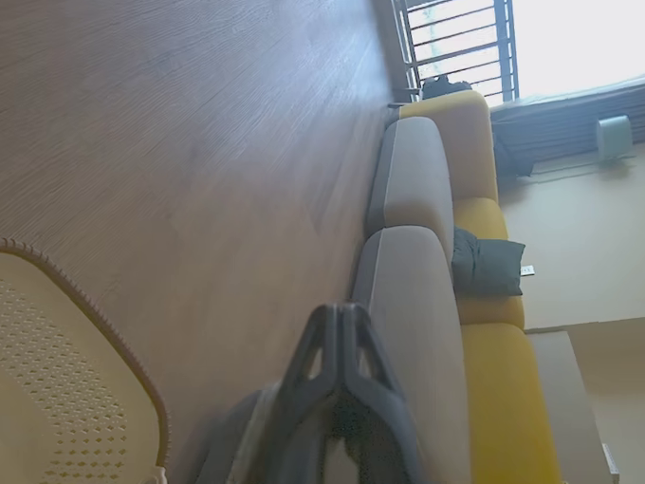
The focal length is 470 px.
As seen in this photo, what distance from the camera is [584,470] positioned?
5.088ft

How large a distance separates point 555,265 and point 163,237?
91.36 inches

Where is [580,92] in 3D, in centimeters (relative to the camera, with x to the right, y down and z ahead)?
(182.4, -105.9, 319.4)

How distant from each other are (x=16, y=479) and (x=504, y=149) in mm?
3465

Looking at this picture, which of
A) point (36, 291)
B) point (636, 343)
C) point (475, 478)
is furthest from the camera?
point (636, 343)

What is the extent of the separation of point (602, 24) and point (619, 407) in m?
2.52

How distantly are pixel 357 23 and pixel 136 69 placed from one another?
2006mm

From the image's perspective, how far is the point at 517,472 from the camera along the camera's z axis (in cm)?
140.5

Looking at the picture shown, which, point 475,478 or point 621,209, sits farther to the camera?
point 621,209

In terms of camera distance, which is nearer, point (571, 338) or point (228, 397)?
point (228, 397)

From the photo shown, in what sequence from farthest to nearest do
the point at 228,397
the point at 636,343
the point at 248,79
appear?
the point at 636,343
the point at 248,79
the point at 228,397

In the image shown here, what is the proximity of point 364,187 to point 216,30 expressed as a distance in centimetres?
119.0

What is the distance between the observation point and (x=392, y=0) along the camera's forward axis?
3.13 metres

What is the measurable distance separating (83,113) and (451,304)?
4.390ft

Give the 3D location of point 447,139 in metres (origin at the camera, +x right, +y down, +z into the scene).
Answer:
(0.742, -0.612, 2.755)

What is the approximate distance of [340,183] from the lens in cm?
180.4

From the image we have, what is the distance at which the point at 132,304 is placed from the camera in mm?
698

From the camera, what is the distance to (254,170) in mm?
1139

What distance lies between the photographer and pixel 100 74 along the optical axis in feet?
2.34

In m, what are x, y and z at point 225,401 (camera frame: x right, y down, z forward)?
(-0.183, 0.301, 0.871)

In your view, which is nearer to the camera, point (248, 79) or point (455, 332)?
point (248, 79)

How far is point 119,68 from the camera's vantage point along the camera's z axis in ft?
2.48

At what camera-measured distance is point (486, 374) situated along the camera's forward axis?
1.76 meters
